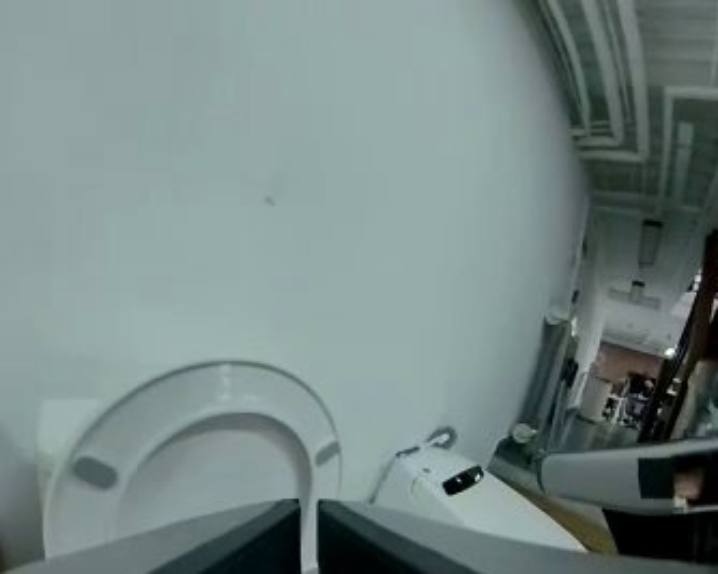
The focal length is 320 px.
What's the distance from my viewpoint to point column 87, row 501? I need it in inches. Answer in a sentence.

Point column 87, row 501 sits 7.1 in from the camera.

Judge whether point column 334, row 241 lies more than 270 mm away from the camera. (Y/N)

Y.

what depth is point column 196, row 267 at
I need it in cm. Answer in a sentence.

The distance from the camera to point column 196, row 267 is 46.5 cm.

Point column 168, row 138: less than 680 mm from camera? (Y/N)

Y.

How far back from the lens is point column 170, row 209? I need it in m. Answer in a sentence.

Measured from the camera, point column 170, row 209 is 0.427 m away.

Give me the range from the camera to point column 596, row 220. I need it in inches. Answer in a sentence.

The range from the camera to point column 596, row 220 is 124.5 in.

